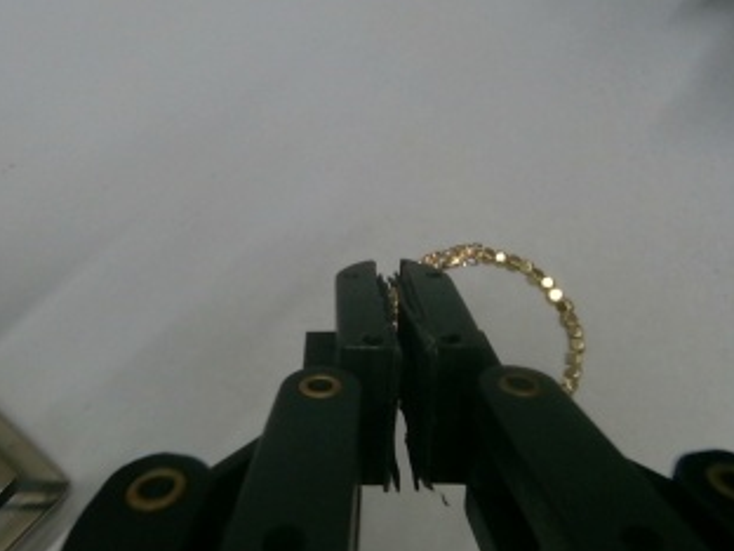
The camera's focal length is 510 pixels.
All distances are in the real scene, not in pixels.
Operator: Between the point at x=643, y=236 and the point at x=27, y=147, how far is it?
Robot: About 8.8 in
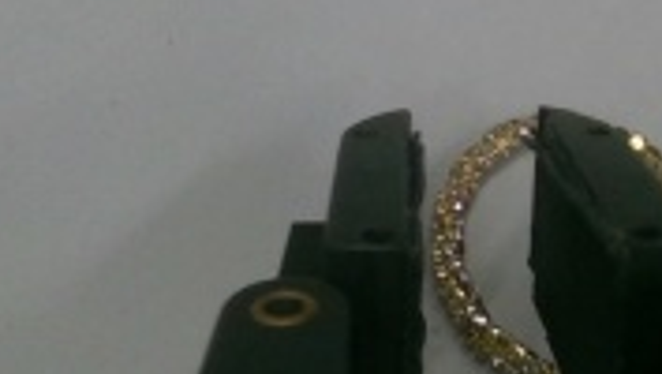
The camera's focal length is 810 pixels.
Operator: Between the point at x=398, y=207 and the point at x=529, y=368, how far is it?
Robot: About 1.7 in
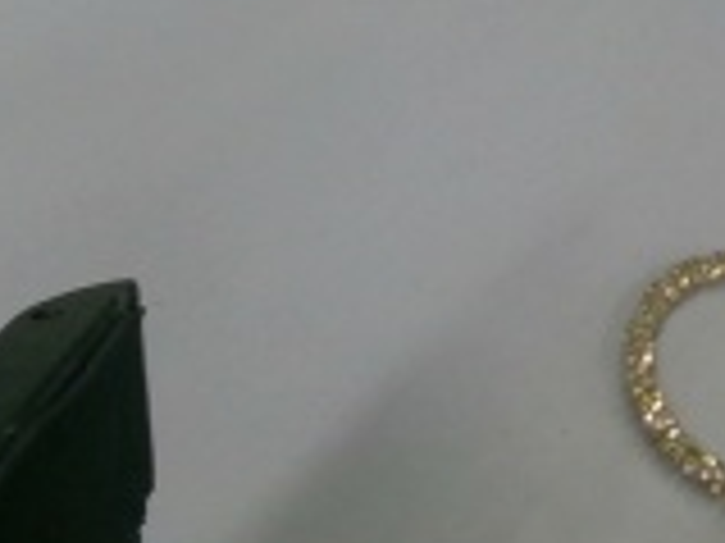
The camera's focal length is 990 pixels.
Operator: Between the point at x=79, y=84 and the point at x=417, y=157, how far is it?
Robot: About 2.5 in
